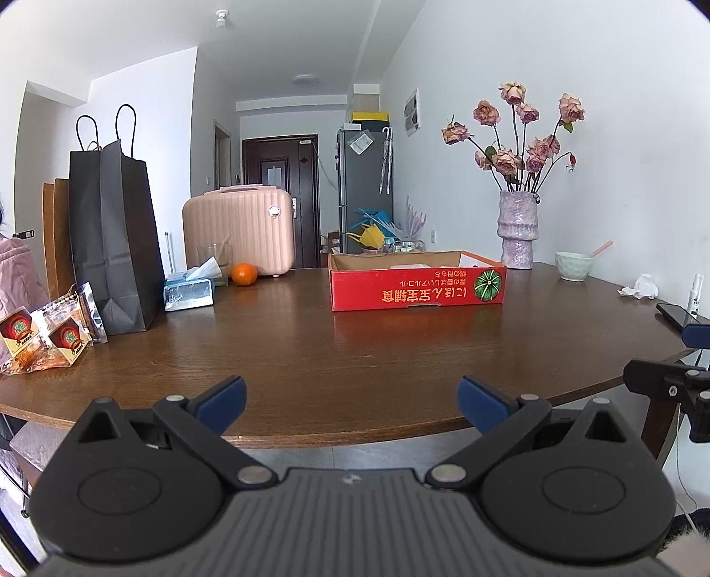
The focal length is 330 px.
Query: Estimate how far from the lens the spot at pixel (x=399, y=108) is.
Result: 108.3in, roughly.
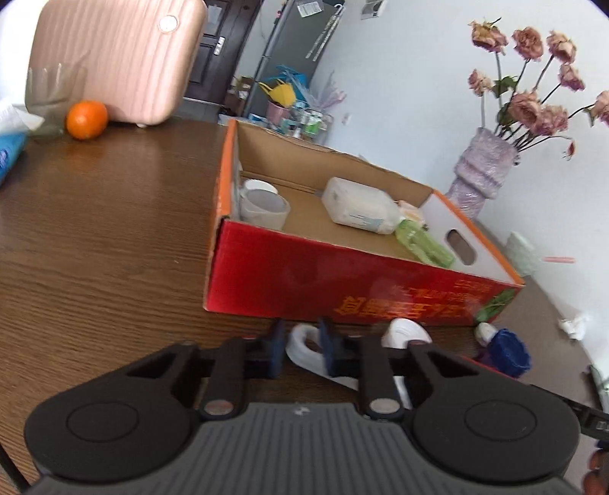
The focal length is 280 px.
Query: Estimate how far from the lens the spot at pixel (x=270, y=305) is.
Result: 6.8in, roughly.
